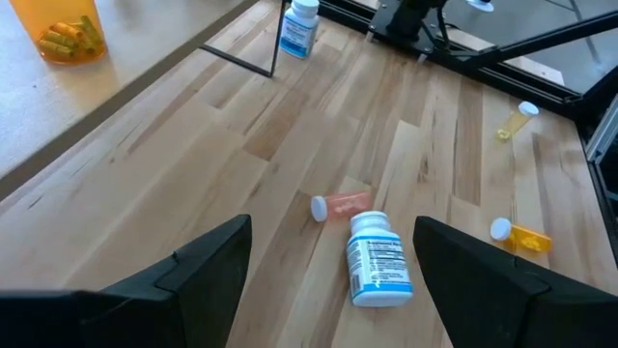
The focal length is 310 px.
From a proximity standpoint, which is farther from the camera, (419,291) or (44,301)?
(419,291)

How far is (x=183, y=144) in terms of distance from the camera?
14.06 inches

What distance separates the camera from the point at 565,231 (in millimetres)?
406

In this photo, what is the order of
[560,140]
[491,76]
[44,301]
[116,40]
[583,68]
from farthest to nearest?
[583,68]
[491,76]
[560,140]
[116,40]
[44,301]

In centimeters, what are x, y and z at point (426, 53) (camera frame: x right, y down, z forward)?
(21.1, -22.5, 56.9)

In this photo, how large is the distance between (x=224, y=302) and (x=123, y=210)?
268 millimetres

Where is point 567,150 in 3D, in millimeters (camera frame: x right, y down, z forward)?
(428, -44, 516)

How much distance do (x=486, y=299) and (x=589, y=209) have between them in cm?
51.4

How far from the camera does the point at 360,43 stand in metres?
0.577

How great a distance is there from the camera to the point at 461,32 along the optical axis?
2.080 ft

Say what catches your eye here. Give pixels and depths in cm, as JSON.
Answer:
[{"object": "white labelled bottle", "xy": [379, 261], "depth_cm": 28.2}, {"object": "pink vial", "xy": [337, 205], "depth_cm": 34.0}]

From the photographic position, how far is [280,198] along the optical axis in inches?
13.49

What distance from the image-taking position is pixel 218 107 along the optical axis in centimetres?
40.3

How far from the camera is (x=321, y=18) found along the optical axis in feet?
1.959

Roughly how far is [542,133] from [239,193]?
0.519 metres

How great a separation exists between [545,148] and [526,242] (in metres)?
0.226

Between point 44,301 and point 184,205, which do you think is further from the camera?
point 184,205

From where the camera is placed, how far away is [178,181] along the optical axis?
0.328 meters
